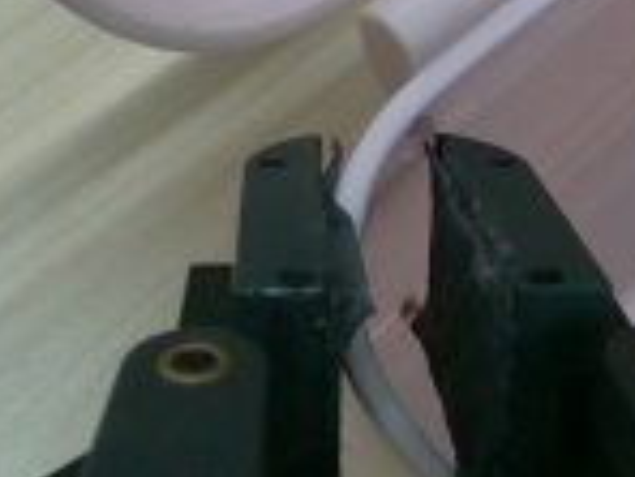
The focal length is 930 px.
Operator: Of the spot at 474,453 and the spot at 581,152, which is a longer way from the camera?
[1] the spot at 581,152 [2] the spot at 474,453
Robot: 1
Operator: What is the depth value of the spot at 148,242?
[1] 31 cm [2] 21 cm
Robot: 2
Operator: Give me the depth of the spot at 96,311.
[1] 21 cm [2] 34 cm
Robot: 1
Operator: What's the spatial distance between the spot at 148,242 and the spot at 512,58?
[1] 12 cm [2] 7 cm
Robot: 1
Operator: Out of the spot at 512,58 and the spot at 6,66, which is closer in?
[1] the spot at 6,66 [2] the spot at 512,58
Robot: 2
